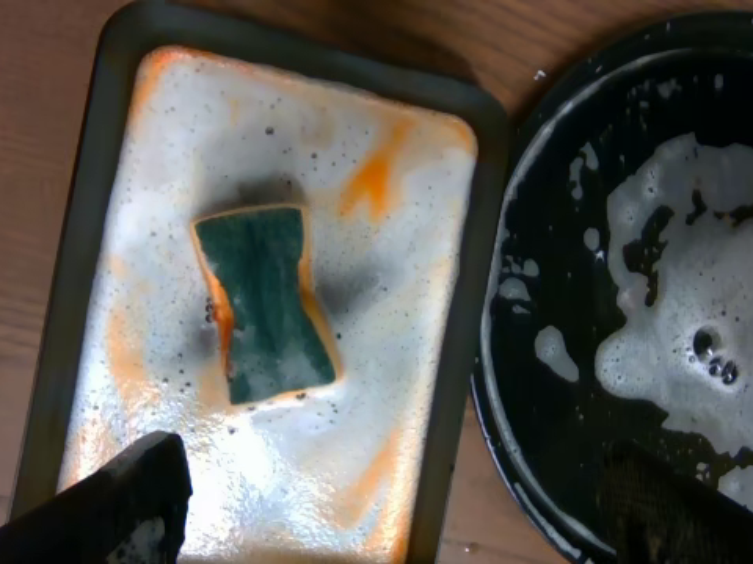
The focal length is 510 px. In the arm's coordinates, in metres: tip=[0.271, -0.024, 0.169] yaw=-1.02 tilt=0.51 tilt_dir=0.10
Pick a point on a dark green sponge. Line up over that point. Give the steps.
Dark green sponge: pixel (262, 306)
Going straight down, the gripper lands at: (314, 353)
Gap right in the picture ~ -0.024 m
Gap up in the picture ~ 0.023 m
Picture right, in the arm's axes = (cos(yaw), sin(yaw)) = (cos(-1.02), sin(-1.02)) = (0.523, -0.852)
Picture up, in the arm's axes = (-sin(yaw), cos(yaw)) = (0.852, 0.523)
Move = gap right * picture right + gap up * picture up = -0.024 * (0.523, -0.852) + 0.023 * (0.852, 0.523) = (0.007, 0.032) m
Target = tip + move = (0.271, -0.024) + (0.007, 0.032) = (0.278, 0.008) m
Length of the move = sqrt(0.007**2 + 0.032**2) = 0.033 m
Lined up already (within 0.02 m)? 0.033 >= 0.02, so no
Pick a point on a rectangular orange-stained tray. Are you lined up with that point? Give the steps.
Rectangular orange-stained tray: pixel (124, 204)
Going straight down, the gripper lands at: (314, 353)
Gap right in the picture ~ -0.089 m
Gap up in the picture ~ 0.070 m
Picture right, in the arm's axes = (cos(yaw), sin(yaw)) = (cos(-1.02), sin(-1.02)) = (0.523, -0.852)
Picture up, in the arm's axes = (-sin(yaw), cos(yaw)) = (0.852, 0.523)
Move = gap right * picture right + gap up * picture up = -0.089 * (0.523, -0.852) + 0.070 * (0.852, 0.523) = (0.013, 0.112) m
Target = tip + move = (0.271, -0.024) + (0.013, 0.112) = (0.284, 0.088) m
Length of the move = sqrt(0.013**2 + 0.112**2) = 0.113 m
Lined up (within 0.02 m)? 0.113 >= 0.02, so no
